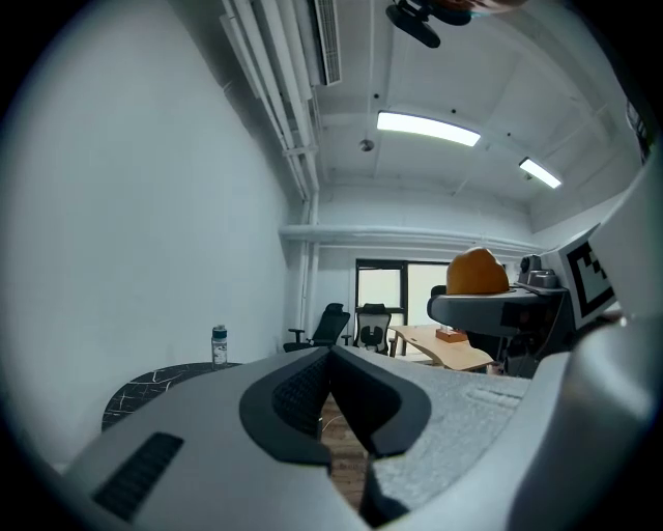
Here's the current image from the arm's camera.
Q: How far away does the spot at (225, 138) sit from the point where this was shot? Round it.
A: 92 cm
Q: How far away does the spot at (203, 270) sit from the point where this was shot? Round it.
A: 93 cm
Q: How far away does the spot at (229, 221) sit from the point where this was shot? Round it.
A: 117 cm
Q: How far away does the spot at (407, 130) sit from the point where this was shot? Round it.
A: 126 cm
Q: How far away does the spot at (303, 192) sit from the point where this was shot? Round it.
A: 238 cm
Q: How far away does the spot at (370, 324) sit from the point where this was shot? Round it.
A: 227 cm
